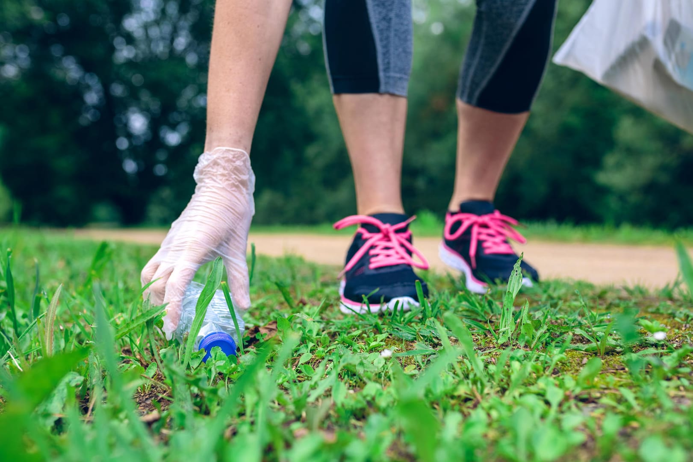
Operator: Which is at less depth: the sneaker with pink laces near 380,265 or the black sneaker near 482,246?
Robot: the sneaker with pink laces
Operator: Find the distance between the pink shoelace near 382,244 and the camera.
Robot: 31.2in
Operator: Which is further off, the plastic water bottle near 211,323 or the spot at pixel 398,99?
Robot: the spot at pixel 398,99
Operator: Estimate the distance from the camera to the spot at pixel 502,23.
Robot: 35.5in
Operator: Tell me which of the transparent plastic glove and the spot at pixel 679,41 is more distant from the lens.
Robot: the spot at pixel 679,41
